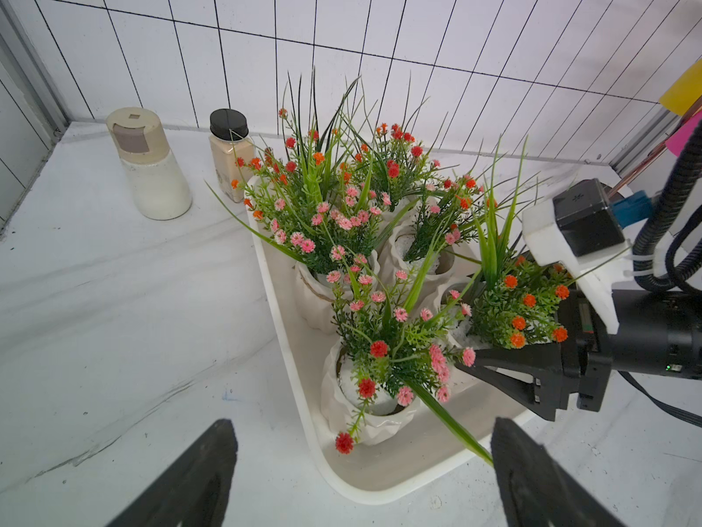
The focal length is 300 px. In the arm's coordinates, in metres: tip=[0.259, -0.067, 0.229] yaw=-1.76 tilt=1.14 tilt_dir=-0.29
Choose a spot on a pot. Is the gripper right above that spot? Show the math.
Pot: at (379, 427)
Going straight down, the gripper lands at: (304, 479)
Offset right in the image ≈ 0.048 m
Offset up in the image ≈ 0.029 m
Image right, in the arm's axes = (cos(yaw), sin(yaw)) = (cos(-1.76), sin(-1.76)) = (-0.188, -0.982)
Image up, in the arm's axes = (-sin(yaw), cos(yaw)) = (0.982, -0.188)
Move = offset right × image right + offset up × image up = 0.048 × (-0.188, -0.982) + 0.029 × (0.982, -0.188) = (0.019, -0.053) m
Target = tip + move = (0.259, -0.067) + (0.019, -0.053) = (0.278, -0.120) m
Length of the move = √(0.019² + (-0.053)²) = 0.056 m
Lined up (within 0.02 m)? 0.056 ≥ 0.02, so no
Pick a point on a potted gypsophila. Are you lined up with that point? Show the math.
Potted gypsophila: at (388, 365)
Going straight down, the gripper lands at: (304, 479)
Offset right in the image ≈ 0.033 m
Offset up in the image ≈ 0.046 m
Image right, in the arm's axes = (cos(yaw), sin(yaw)) = (cos(-1.76), sin(-1.76)) = (-0.188, -0.982)
Image up, in the arm's axes = (-sin(yaw), cos(yaw)) = (0.982, -0.188)
Move = offset right × image right + offset up × image up = 0.033 × (-0.188, -0.982) + 0.046 × (0.982, -0.188) = (0.039, -0.041) m
Target = tip + move = (0.259, -0.067) + (0.039, -0.041) = (0.298, -0.108) m
Length of the move = √(0.039² + (-0.041)²) = 0.057 m
Lined up (within 0.02 m)? 0.057 ≥ 0.02, so no
